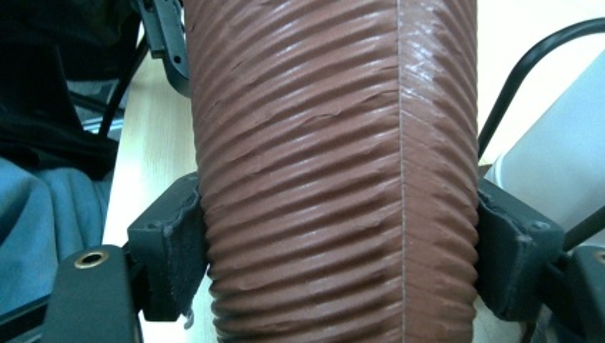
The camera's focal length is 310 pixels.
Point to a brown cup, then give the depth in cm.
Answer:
[336, 172], 5.7 cm
